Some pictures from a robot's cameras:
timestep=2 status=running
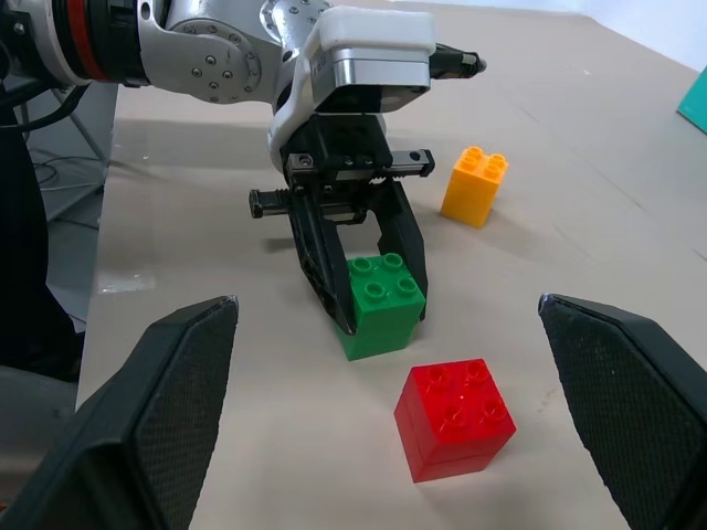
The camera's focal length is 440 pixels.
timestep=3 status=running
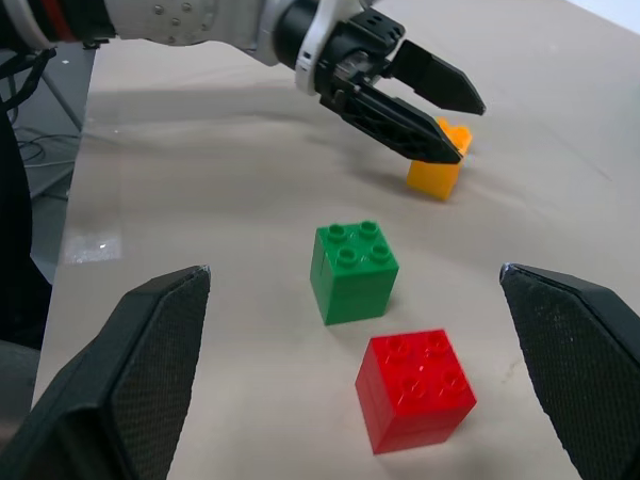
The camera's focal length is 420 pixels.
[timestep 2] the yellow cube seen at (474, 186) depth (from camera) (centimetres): 26.8
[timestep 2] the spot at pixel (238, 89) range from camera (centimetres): 24.0
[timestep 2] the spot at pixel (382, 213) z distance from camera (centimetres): 22.8
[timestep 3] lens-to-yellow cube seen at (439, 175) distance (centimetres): 26.6
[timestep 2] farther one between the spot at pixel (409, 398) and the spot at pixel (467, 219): spot at pixel (467, 219)
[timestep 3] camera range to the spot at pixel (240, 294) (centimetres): 20.9
